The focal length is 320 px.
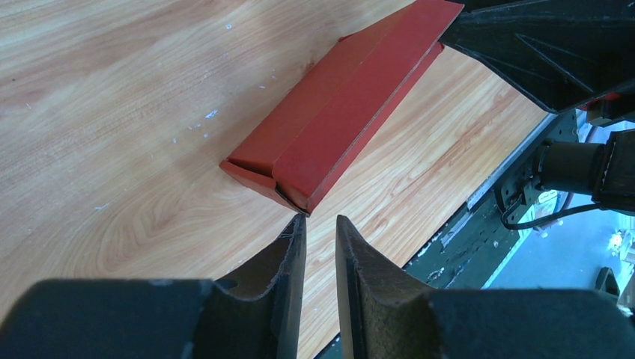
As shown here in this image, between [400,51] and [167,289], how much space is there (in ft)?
0.50

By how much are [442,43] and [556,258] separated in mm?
502

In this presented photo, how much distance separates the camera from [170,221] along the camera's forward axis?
194mm

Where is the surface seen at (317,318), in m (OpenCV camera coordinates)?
(-0.005, 0.113, 0.268)

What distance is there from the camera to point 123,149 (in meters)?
0.17

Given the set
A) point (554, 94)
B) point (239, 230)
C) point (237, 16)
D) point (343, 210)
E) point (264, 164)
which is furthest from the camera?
point (343, 210)

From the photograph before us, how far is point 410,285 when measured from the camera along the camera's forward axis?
73 mm

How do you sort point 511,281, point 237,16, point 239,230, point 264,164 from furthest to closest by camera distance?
1. point 511,281
2. point 239,230
3. point 237,16
4. point 264,164

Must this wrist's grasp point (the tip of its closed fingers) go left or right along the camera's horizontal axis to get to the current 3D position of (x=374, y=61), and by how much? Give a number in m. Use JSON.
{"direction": "right", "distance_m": 0.026}

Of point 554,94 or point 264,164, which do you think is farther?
point 554,94

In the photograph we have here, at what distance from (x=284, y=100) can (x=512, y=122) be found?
30.4 centimetres

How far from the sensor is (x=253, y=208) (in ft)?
0.73

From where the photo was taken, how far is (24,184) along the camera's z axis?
6.10 inches

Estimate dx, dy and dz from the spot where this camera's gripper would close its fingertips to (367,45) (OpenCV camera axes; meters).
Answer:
(0.025, -0.091, 0.024)

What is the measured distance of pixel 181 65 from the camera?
0.603 ft

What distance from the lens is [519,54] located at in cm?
16.2

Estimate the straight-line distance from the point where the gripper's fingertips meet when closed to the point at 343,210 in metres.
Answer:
0.12

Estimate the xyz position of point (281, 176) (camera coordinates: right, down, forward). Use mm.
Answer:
(-18, -3, 135)

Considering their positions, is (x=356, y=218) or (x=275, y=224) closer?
(x=275, y=224)

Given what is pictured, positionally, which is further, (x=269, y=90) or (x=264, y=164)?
(x=269, y=90)

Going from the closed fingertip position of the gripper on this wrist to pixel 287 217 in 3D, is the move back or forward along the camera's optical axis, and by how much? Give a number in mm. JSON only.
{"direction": "forward", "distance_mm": 88}

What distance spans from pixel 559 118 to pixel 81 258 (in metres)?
0.54

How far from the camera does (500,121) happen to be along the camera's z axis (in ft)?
1.21

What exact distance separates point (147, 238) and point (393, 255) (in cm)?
21.0

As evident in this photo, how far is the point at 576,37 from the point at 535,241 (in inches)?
15.75

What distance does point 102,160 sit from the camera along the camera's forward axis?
0.560 feet

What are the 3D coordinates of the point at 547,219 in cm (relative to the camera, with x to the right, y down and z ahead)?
(26.7, 4.4, 38.2)
